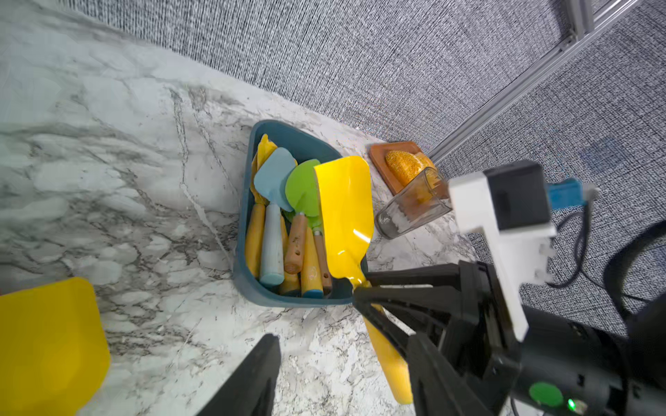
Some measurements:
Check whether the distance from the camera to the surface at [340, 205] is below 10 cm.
No

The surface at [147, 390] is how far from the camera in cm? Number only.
18

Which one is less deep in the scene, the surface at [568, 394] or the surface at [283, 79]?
surface at [568, 394]

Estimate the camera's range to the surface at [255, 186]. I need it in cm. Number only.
30

